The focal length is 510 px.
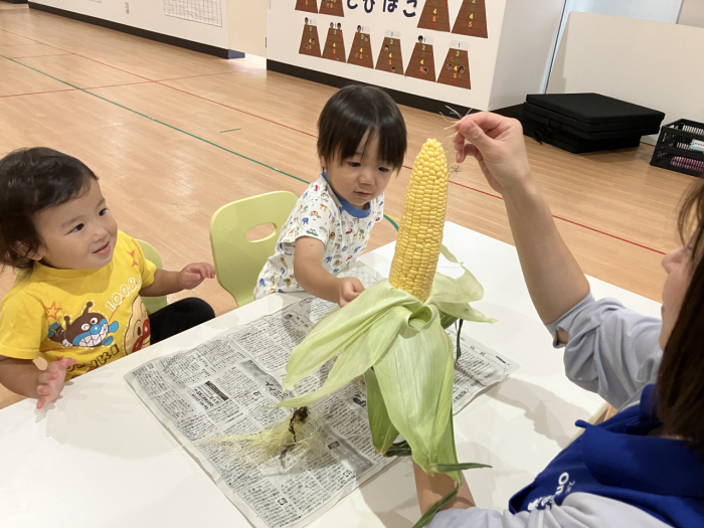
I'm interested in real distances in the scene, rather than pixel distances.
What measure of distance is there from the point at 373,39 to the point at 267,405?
502 centimetres

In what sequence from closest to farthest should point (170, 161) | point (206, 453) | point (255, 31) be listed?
1. point (206, 453)
2. point (170, 161)
3. point (255, 31)

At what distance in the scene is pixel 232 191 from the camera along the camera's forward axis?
3209mm

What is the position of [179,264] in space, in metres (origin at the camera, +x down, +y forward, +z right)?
(0.00, 2.40, -0.82)

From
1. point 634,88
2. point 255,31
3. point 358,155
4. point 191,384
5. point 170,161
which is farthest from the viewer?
point 255,31

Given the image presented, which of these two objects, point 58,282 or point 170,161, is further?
point 170,161

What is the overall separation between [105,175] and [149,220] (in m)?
0.77

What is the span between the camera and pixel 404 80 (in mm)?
5094

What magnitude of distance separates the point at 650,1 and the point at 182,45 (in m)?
5.93

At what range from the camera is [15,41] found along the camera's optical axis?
273 inches

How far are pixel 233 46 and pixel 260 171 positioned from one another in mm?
4017

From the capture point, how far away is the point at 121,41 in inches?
294

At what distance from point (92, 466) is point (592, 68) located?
503cm

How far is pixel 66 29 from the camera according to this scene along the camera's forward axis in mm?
8000

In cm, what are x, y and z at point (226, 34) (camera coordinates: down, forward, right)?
(-302, 668, -165)

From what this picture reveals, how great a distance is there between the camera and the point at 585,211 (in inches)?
126

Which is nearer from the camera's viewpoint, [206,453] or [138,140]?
[206,453]

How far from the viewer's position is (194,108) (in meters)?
4.79

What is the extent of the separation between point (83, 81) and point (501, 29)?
4.18 meters

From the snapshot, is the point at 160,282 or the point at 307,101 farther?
the point at 307,101

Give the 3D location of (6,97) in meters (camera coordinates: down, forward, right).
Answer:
(-1.51, 4.59, -3.13)

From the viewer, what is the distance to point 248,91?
5449 mm

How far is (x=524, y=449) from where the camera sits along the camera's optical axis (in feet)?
2.65
